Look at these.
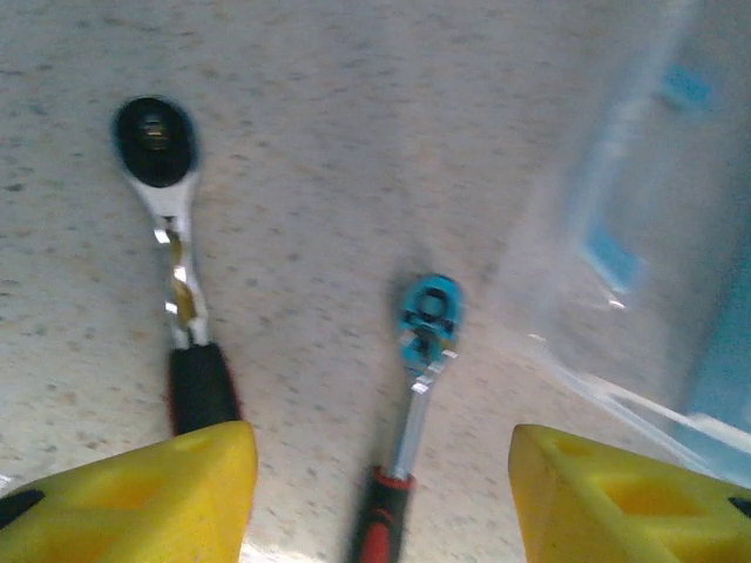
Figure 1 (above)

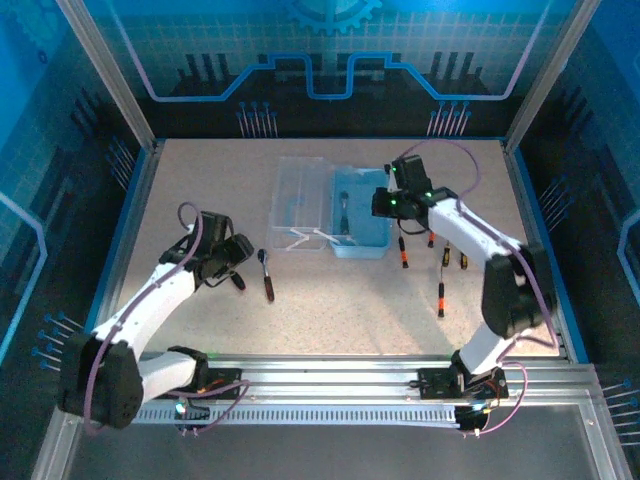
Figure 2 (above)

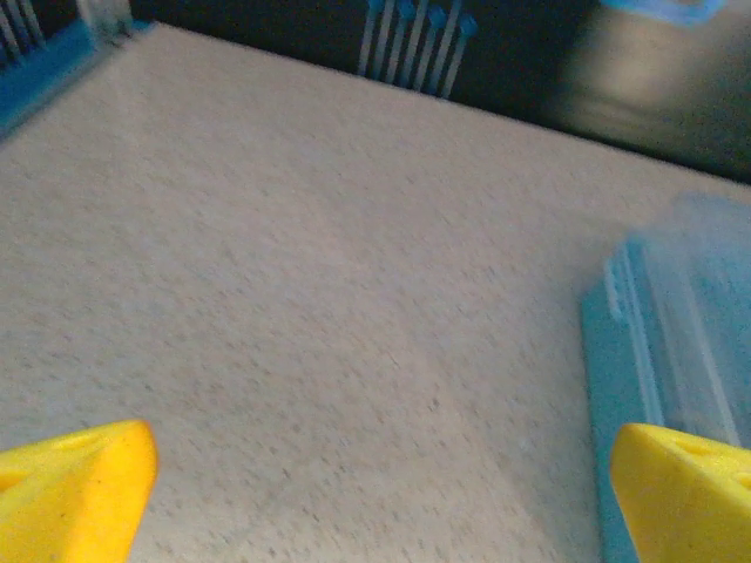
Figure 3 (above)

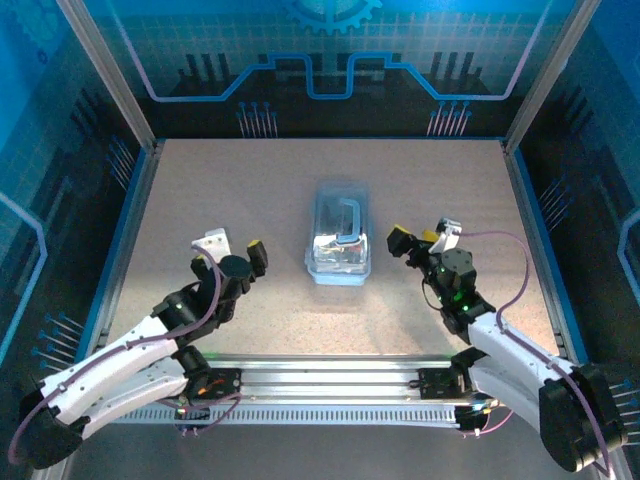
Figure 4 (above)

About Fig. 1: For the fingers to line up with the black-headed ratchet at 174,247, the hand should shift 7.4 cm left.
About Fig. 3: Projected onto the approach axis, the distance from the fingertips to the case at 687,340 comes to 16.2 cm.
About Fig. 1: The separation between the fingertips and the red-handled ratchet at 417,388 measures 9.8 cm.
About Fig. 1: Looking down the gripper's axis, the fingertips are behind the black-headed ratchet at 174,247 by 8.0 cm.
